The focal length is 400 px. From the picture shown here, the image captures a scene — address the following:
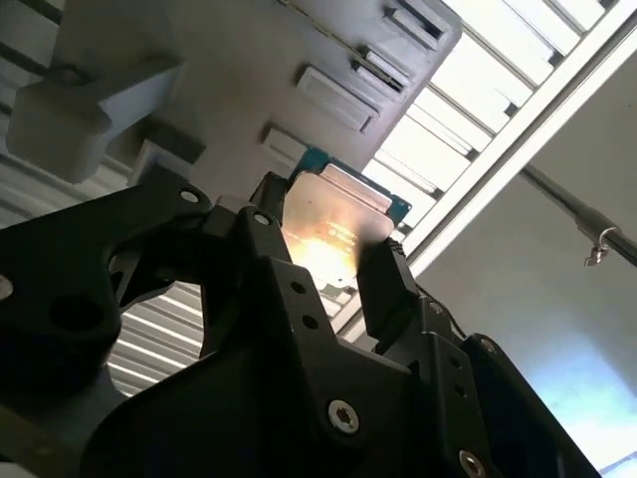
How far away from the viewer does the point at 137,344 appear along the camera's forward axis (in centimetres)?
40.4

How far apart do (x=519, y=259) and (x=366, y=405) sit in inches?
58.04

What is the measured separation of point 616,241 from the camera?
0.423 m

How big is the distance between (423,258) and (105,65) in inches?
11.18

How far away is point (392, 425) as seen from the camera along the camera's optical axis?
0.073m

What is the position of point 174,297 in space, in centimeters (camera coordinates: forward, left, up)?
(37.2, 13.5, -5.6)

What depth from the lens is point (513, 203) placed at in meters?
1.250

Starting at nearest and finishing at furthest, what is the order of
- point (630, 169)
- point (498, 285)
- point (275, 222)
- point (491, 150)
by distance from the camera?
point (275, 222), point (491, 150), point (630, 169), point (498, 285)

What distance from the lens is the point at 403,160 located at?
0.996 ft

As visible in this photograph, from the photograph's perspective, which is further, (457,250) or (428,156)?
(457,250)

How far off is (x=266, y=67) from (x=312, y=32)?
0.037 meters

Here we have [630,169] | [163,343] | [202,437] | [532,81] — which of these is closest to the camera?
[202,437]

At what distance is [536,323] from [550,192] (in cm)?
120.3

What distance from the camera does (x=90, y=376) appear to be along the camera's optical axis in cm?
6.2

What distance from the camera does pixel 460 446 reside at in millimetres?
67

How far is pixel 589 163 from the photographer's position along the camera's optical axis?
46.63 inches

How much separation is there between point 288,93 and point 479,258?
125.2 centimetres

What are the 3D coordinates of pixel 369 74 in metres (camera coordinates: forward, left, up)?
(0.242, -0.032, 0.101)

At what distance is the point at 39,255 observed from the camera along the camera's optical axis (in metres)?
0.067

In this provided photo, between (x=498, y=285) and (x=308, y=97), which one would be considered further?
(x=498, y=285)

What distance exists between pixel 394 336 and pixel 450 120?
0.219m

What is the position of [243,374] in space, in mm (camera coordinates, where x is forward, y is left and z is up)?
(72, 14, -25)
